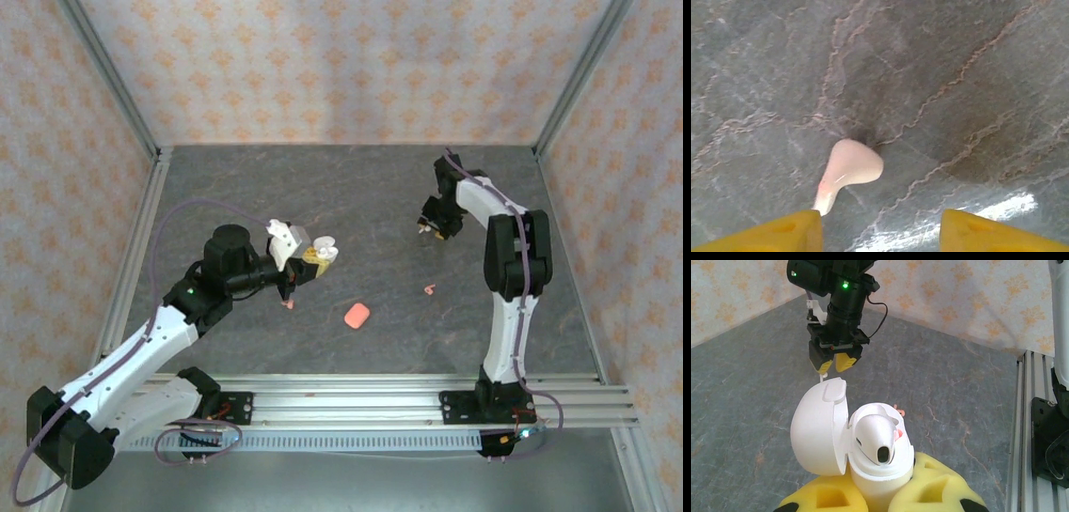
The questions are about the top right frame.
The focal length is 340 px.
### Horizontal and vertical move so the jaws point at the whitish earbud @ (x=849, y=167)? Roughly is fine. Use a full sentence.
The lateral and vertical move bringing the gripper in line with the whitish earbud @ (x=849, y=167) is 0.01 m to the left and 0.01 m up.

